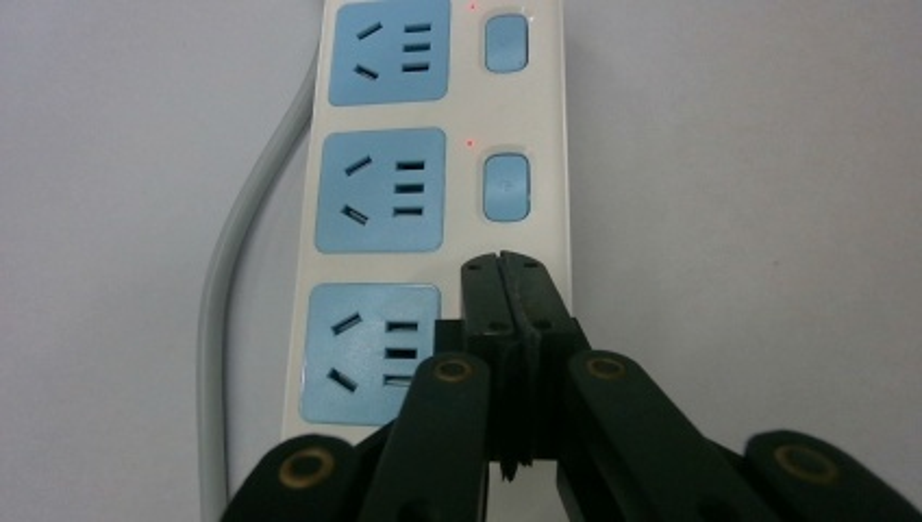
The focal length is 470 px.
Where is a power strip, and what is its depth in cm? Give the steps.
Pixel: (435, 183)
Opposite edges: (305, 207), (569, 232)
Size in the image = √((569 - 305)² + (232 - 207)²) = 265 px
Physical size ≈ 7.0 cm
Distance = focal length × physical size / size in the image = 470 × 7.0 / 265 = 12.4 cm
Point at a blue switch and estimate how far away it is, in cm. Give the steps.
Pixel: (507, 205)
Opposite edges: (506, 155), (506, 220)
Size in the image = 220 - 155 = 65 px
Physical size ≈ 1.8 cm
Distance = focal length × physical size / size in the image = 470 × 1.8 / 65 = 13.0 cm
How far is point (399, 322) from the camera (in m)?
0.117
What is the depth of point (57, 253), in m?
0.172
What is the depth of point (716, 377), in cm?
13.0
